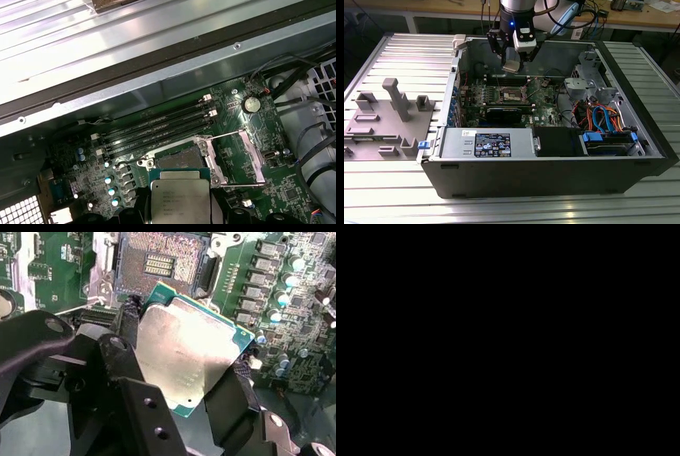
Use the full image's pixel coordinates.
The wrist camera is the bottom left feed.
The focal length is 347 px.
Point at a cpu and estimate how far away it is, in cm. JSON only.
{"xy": [186, 352], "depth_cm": 14.1}
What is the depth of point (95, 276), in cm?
24.2
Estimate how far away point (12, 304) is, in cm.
25.9
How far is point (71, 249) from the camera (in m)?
0.24
